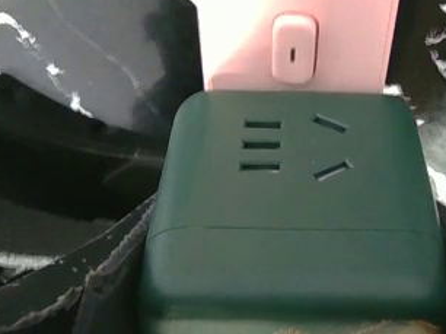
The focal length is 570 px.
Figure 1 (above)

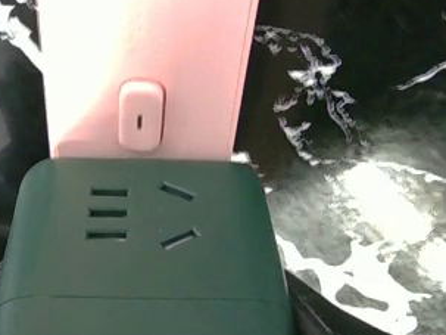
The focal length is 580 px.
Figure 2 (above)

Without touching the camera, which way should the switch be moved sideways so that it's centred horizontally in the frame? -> Right
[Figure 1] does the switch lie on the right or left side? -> Right
